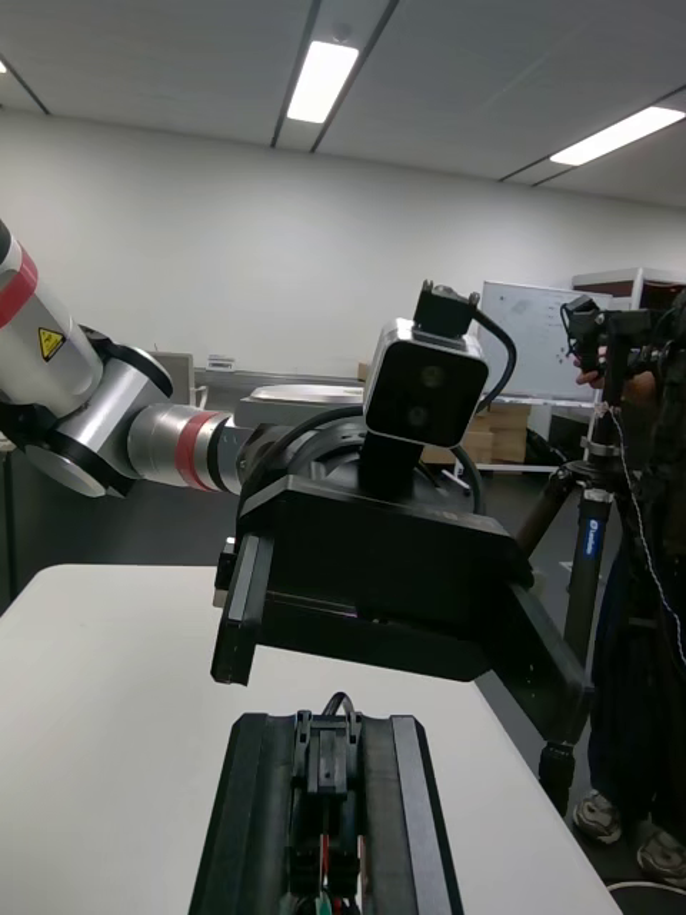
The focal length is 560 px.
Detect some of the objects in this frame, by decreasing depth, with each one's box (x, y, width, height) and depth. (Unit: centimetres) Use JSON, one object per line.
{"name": "cardboard box", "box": [492, 427, 34, 36], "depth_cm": 504.5}
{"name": "cardboard box", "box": [483, 403, 47, 27], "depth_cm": 498.8}
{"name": "whiteboard", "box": [479, 282, 133, 120], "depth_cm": 450.9}
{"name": "ceiling light", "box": [550, 107, 136, 59], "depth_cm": 379.6}
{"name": "ceiling light", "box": [287, 41, 72, 82], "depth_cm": 343.7}
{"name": "grey sneaker", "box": [573, 789, 49, 56], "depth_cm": 149.8}
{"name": "black tripod", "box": [516, 303, 134, 512], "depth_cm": 94.2}

